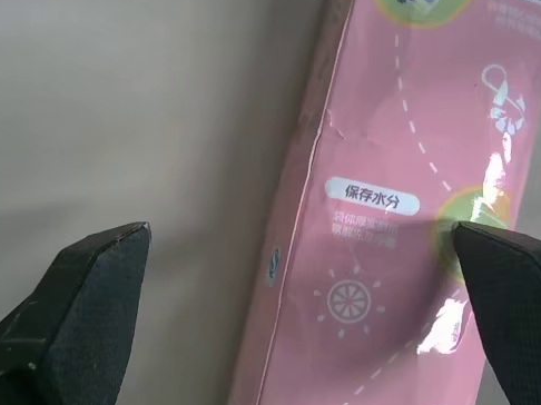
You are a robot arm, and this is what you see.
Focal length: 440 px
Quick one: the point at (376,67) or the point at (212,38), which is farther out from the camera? the point at (212,38)
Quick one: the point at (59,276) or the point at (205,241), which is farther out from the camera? the point at (205,241)
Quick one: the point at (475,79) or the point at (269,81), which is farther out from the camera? the point at (269,81)
